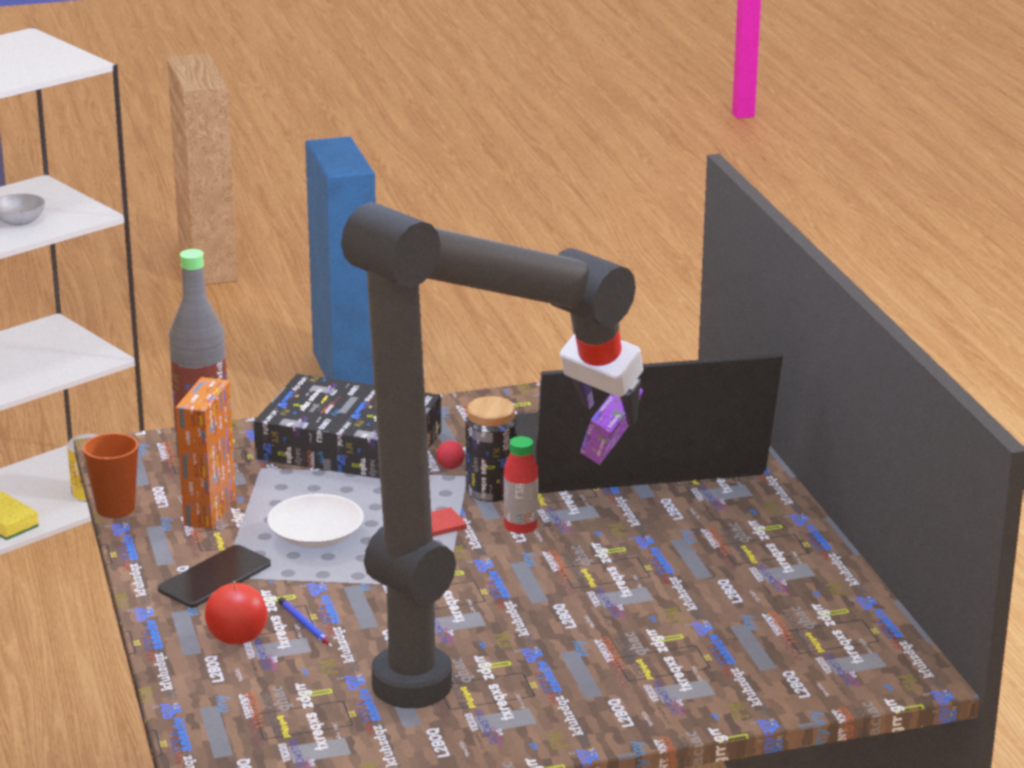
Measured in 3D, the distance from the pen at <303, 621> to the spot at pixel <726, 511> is 2.0 feet.
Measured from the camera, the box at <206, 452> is 9.9 feet away.
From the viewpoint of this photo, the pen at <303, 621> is 9.3 feet away.
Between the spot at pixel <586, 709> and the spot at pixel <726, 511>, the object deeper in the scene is the spot at pixel <726, 511>.
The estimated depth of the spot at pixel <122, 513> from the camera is 10.1 feet.
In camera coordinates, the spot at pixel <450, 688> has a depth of 8.9 feet.
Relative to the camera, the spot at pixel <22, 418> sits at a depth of 15.4 feet.
